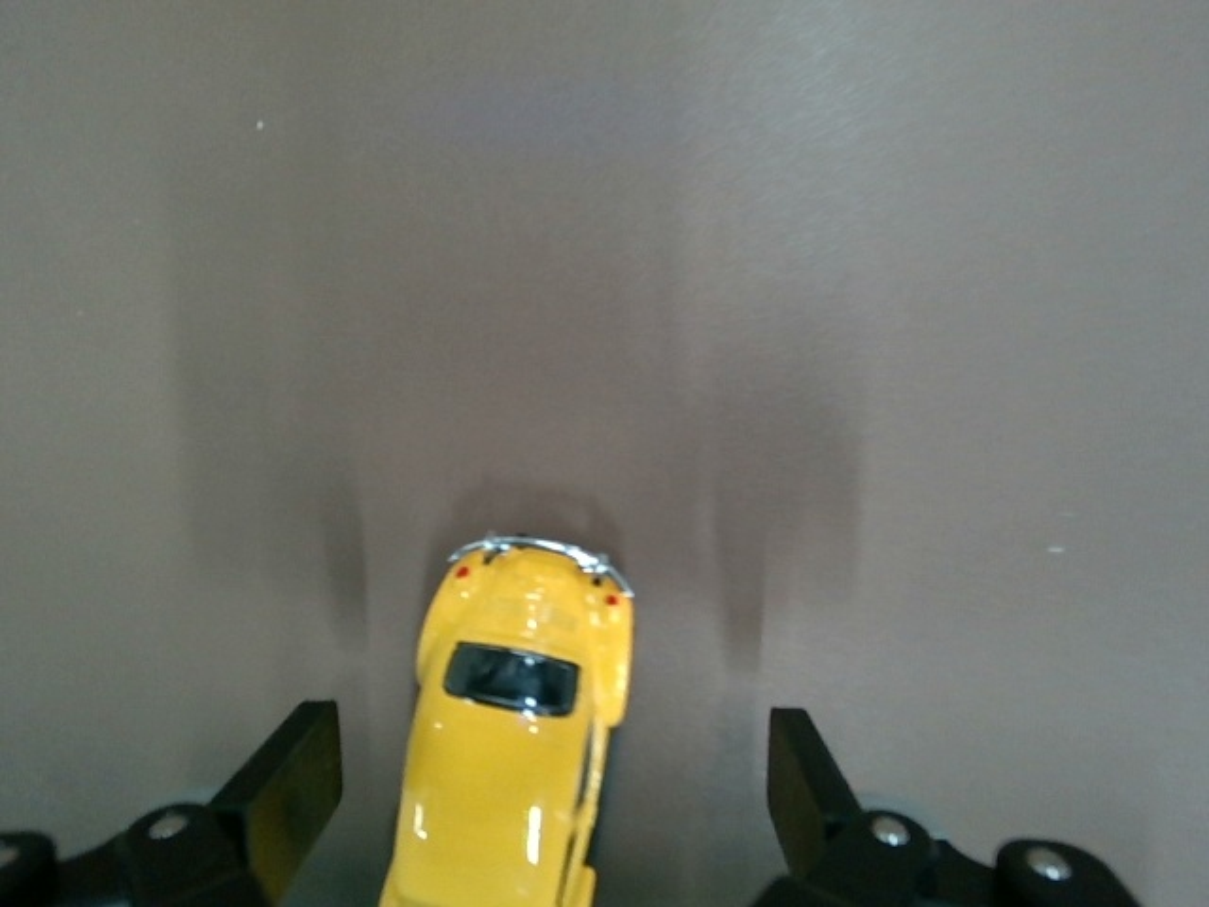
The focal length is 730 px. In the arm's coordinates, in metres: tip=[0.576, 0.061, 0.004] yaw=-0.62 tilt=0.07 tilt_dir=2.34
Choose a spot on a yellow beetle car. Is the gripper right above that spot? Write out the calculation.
Yellow beetle car: pixel (526, 637)
Where the gripper would land: (560, 722)
Error right in the picture ~ -0.003 m
Error up in the picture ~ 0.027 m
Picture right, in the arm's axes = (cos(yaw), sin(yaw)) = (cos(-0.62), sin(-0.62)) = (0.814, -0.581)
Picture up, in the arm's axes = (-sin(yaw), cos(yaw)) = (0.581, 0.814)
Move = error right * picture right + error up * picture up = -0.003 * (0.814, -0.581) + 0.027 * (0.581, 0.814) = (0.013, 0.024) m
Target = tip + move = (0.576, 0.061) + (0.013, 0.024) = (0.589, 0.085) m
Length of the move = sqrt(0.013**2 + 0.024**2) = 0.027 m
Lined up (within 0.02 m)? 0.027 >= 0.02, so no
